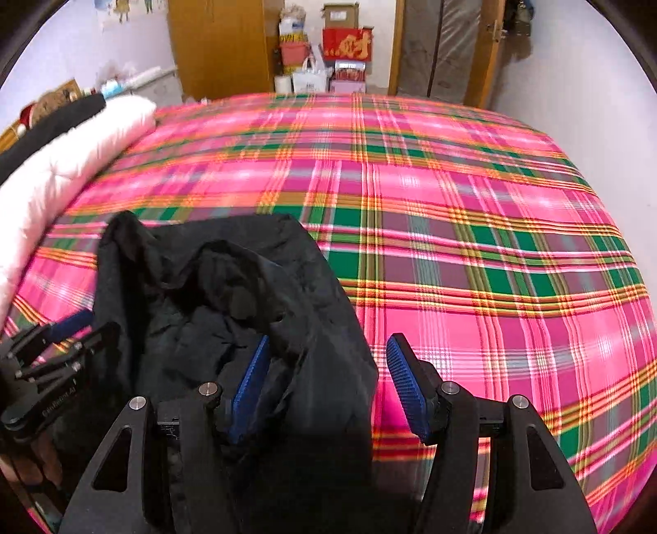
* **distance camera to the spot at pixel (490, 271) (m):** 0.255
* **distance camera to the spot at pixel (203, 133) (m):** 0.503
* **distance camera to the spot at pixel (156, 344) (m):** 0.172
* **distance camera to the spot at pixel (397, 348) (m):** 0.104
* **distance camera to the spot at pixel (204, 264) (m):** 0.189
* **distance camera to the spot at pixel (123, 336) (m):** 0.148
